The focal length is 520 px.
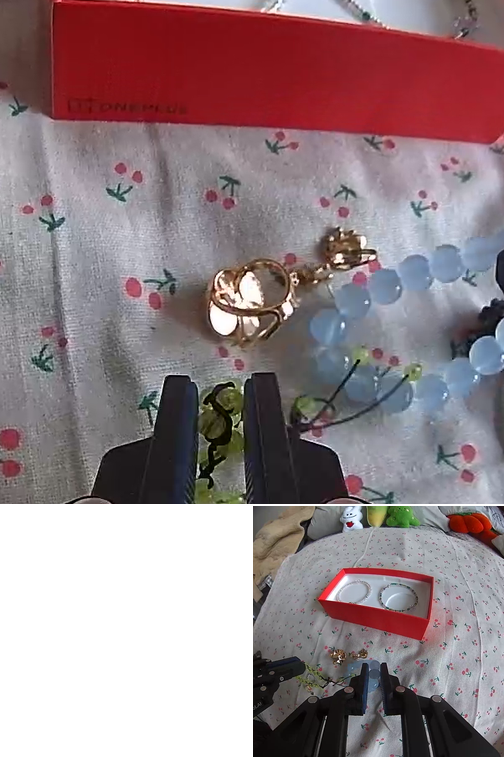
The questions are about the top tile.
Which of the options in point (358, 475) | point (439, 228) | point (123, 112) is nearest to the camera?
point (358, 475)

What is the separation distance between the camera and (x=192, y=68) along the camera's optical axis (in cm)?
18.3

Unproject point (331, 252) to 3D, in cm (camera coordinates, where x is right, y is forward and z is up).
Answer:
(2.7, 20.8, -0.1)

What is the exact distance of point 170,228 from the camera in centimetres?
19.8

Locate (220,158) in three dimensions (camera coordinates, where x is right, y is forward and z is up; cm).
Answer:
(-1.1, 21.0, 3.2)

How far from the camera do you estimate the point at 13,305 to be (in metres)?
0.169

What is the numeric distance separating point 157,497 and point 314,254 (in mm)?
131

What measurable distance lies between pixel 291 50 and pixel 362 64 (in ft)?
0.084

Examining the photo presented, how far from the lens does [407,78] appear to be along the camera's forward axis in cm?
19.8

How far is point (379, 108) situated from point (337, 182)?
31mm

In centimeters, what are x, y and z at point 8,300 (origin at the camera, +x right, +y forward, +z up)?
(-7.0, 16.9, -1.4)

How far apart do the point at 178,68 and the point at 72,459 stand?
11.9 centimetres

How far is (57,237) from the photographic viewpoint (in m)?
0.180

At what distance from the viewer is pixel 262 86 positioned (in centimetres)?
19.6

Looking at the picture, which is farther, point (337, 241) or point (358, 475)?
point (337, 241)

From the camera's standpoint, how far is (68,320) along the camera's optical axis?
0.174 metres

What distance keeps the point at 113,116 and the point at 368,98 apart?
88 mm

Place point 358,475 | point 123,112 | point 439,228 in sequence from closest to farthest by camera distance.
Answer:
1. point 358,475
2. point 123,112
3. point 439,228

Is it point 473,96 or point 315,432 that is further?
point 473,96

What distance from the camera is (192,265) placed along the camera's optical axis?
195mm

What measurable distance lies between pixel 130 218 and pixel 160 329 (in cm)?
3.8

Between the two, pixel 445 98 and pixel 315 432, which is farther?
pixel 445 98

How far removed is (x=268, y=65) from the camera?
18.6 cm
